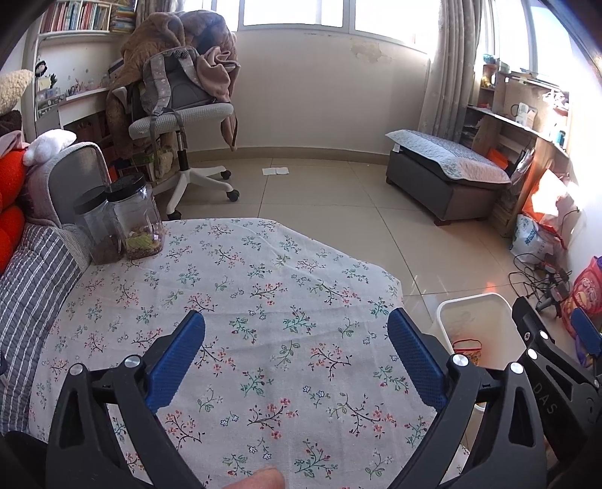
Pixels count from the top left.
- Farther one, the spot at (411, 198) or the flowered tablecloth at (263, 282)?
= spot at (411, 198)
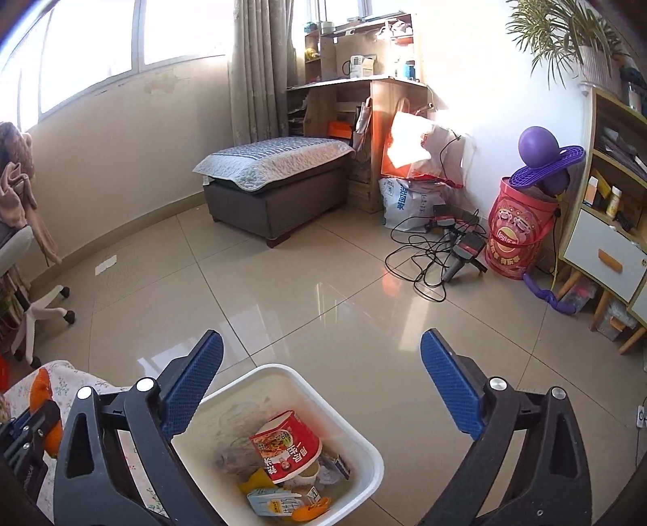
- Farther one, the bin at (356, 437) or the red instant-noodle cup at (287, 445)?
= red instant-noodle cup
